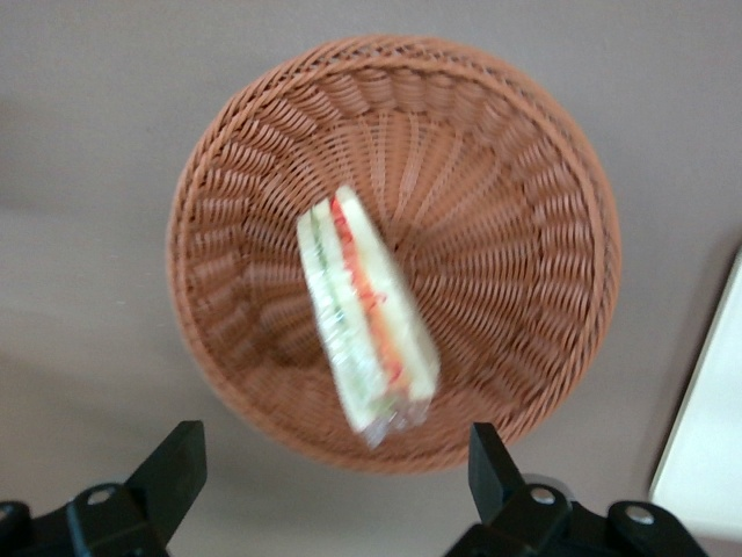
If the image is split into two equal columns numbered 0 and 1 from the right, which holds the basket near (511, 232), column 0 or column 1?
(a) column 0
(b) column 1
a

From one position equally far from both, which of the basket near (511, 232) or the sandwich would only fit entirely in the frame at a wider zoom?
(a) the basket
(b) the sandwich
a

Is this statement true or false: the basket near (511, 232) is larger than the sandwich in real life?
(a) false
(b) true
b

